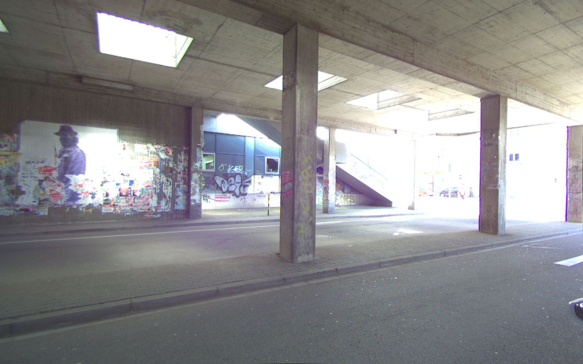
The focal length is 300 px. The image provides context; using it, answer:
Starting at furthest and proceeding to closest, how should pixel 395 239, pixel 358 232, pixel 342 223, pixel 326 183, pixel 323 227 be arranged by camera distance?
pixel 326 183, pixel 342 223, pixel 323 227, pixel 358 232, pixel 395 239

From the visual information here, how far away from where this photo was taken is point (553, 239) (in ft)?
27.4

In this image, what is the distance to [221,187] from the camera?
16631mm

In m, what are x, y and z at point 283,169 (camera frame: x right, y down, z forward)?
(-0.19, -0.26, 5.45)

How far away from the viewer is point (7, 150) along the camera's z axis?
373 inches

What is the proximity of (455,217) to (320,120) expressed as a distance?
312 inches

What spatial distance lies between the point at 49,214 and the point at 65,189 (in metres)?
0.90

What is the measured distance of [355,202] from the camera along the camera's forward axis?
2161 cm

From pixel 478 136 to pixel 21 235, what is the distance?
45.5 feet

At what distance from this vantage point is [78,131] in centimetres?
1041

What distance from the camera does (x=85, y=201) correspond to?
1054 cm

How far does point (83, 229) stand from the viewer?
9.47 m

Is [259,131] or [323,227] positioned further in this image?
[259,131]

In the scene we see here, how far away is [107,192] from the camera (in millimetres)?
10872

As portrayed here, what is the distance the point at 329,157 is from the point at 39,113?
12.0 meters

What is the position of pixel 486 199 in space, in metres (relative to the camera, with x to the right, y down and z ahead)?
(5.89, 0.45, 9.11)

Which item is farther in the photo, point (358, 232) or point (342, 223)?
point (342, 223)

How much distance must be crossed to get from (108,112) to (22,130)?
8.31 ft

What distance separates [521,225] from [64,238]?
47.1ft

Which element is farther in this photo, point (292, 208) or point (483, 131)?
point (483, 131)

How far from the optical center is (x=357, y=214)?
51.3ft

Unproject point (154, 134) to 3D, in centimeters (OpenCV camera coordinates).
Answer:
(-545, -185, 1166)

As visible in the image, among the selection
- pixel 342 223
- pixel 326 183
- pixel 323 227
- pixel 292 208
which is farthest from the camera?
pixel 326 183
